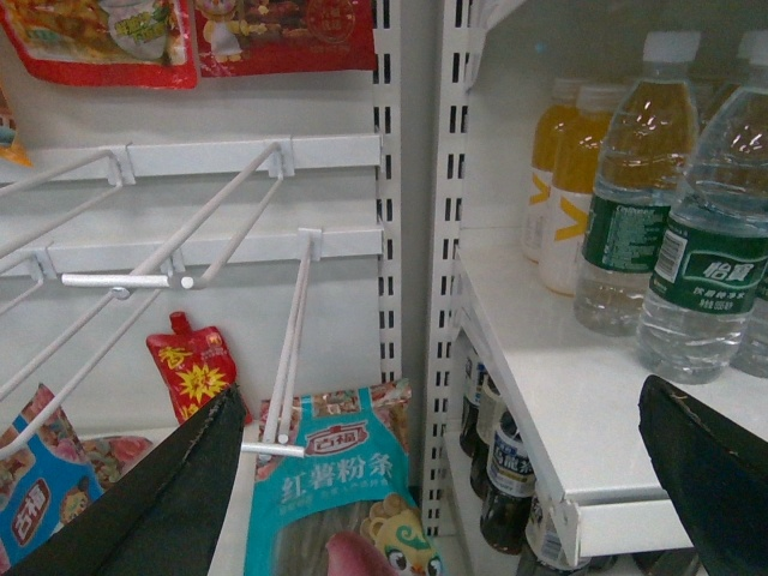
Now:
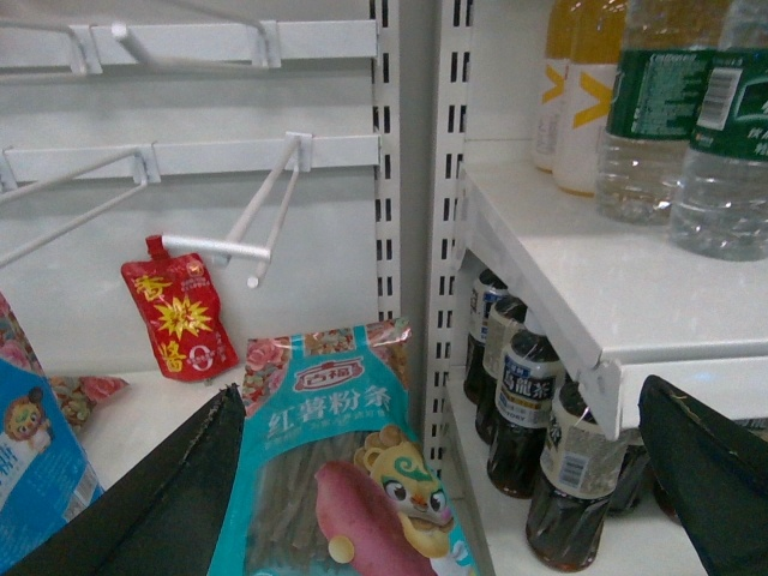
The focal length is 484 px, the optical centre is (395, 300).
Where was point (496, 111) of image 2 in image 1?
[488, 202]
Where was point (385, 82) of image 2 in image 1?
[388, 178]
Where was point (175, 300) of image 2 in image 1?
[195, 367]
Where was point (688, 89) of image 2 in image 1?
[648, 235]
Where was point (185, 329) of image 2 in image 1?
[204, 393]
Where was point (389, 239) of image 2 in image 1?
[391, 310]
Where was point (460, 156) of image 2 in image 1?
[456, 241]
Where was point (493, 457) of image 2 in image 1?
[486, 516]
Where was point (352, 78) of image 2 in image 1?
[358, 177]
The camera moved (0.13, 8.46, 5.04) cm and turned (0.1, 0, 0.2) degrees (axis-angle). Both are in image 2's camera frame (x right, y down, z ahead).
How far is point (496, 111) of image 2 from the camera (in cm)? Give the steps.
In image 1: (488, 202)
Lens distortion: small
With the camera's turn undone = (488, 202) rotated by (-0.1, 0, -0.2) degrees = (488, 203)
Disparity in y = 203 - 111 = 92 px
Pixels from centre = 203 - 300 = -97 px
Depth = (focal length * move down - pixels from centre * move ahead) / disparity = (484 * 8.46 - (-97) * 5.04) / 92 = (4094.64 - (-488.88)) / 92 = 4583.52 / 92 = 49.8 cm
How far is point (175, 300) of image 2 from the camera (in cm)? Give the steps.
In image 1: (195, 367)
Lens distortion: small
With the camera's turn undone = (195, 367) rotated by (-0.1, 0, -0.2) degrees = (195, 369)
Disparity in y = 369 - 300 = 69 px
Pixels from centre = 369 - 300 = 69 px
Depth = (focal length * move down - pixels from centre * move ahead) / disparity = (484 * 8.46 - 69 * 5.04) / 69 = (4094.64 - 347.76) / 69 = 3746.88 / 69 = 54.3 cm
